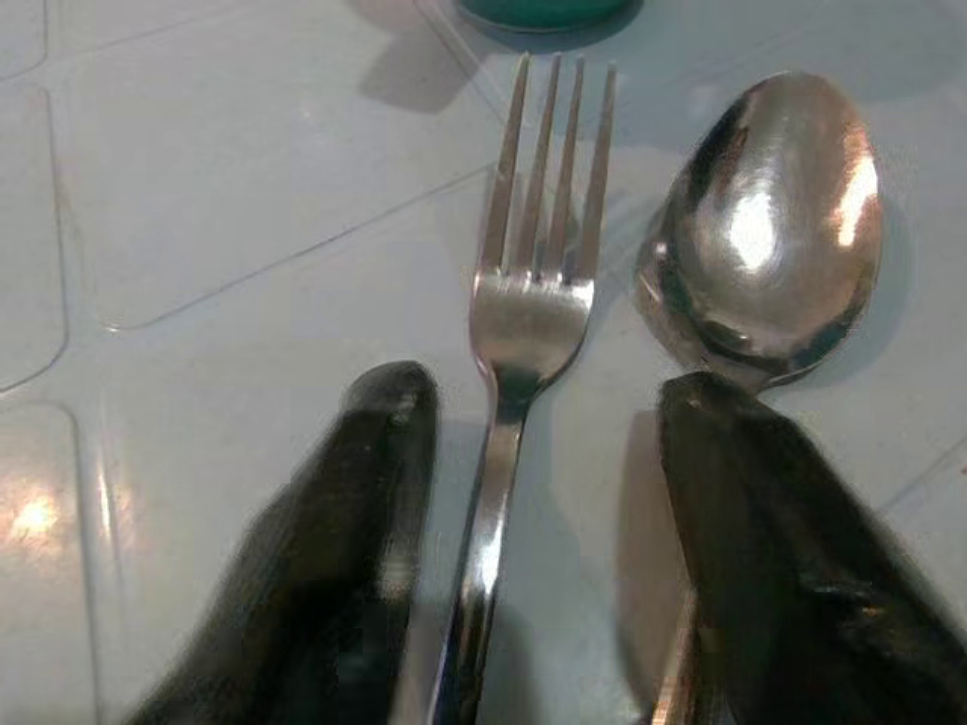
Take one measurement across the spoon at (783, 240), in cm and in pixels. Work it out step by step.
Real span ≈ 4.2 cm
Edges: (677, 176), (870, 292)
Apparent span = sqrt((870 - 677)^2 + (292 - 176)^2) = 225 px
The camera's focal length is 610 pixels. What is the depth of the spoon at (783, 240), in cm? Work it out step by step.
Depth = focal length * real span / apparent span = 610 * 4.2 / 225 = 11.4 cm
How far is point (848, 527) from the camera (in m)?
0.06
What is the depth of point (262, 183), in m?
0.15
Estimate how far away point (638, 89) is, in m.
0.16
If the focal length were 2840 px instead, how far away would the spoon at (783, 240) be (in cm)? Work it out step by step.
Depth = focal length * real span / apparent span = 2840 * 4.2 / 225 = 53.0 cm
